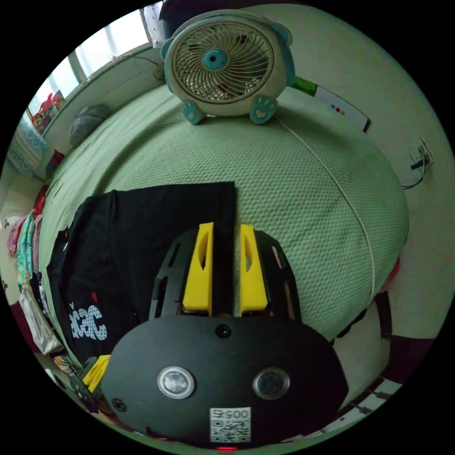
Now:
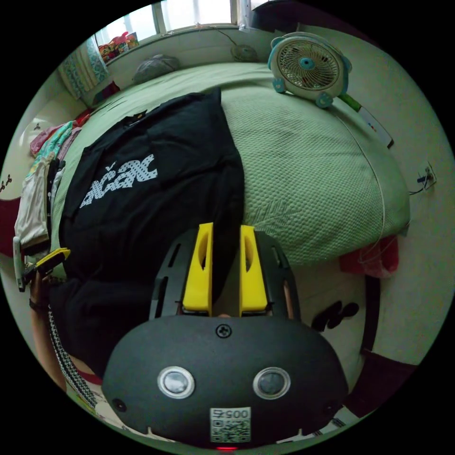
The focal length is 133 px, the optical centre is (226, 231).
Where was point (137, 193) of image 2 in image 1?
[103, 348]
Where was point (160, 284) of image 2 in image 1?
on the gripper
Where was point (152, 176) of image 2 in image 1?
[102, 336]
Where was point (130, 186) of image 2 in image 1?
[95, 338]
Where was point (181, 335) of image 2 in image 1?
on the gripper
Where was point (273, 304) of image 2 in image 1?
on the gripper
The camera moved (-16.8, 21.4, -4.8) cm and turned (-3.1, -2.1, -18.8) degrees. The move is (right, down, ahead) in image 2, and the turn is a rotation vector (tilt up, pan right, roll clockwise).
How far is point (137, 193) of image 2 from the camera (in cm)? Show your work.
Same point in image 1: (103, 348)
Lens distortion: too large to triangulate
Depth: about 20.2 cm
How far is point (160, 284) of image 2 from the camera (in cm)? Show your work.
Same point in image 1: it moves with the camera, so can't triangulate
Depth: about 6.9 cm
